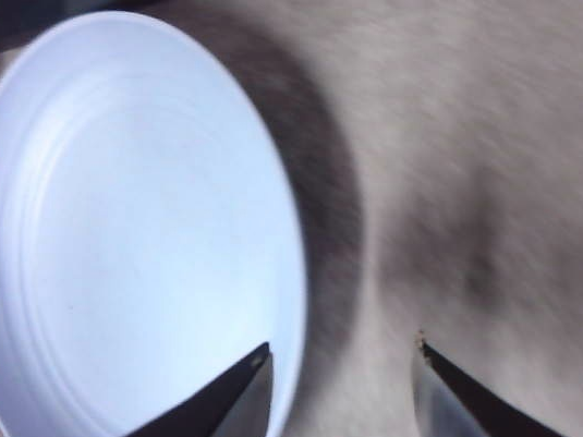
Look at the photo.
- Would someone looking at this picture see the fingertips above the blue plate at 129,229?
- No.
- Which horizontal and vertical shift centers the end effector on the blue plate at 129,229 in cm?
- Left by 9.4 cm, then up by 0.7 cm.
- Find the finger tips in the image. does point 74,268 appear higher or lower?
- Higher.
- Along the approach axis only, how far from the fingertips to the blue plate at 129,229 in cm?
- ~10.1 cm.
